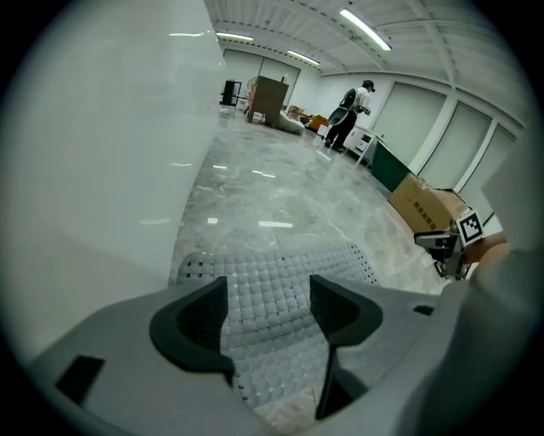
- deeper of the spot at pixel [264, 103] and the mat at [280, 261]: The spot at pixel [264, 103].
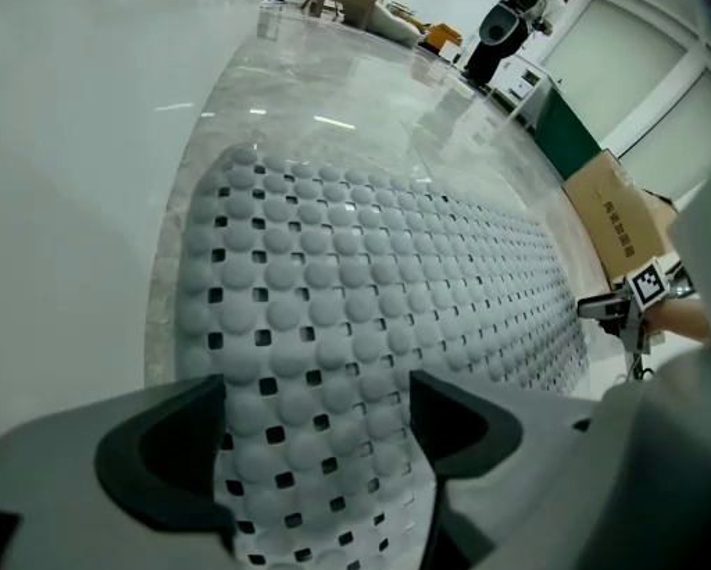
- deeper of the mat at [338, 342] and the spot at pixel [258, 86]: The spot at pixel [258, 86].
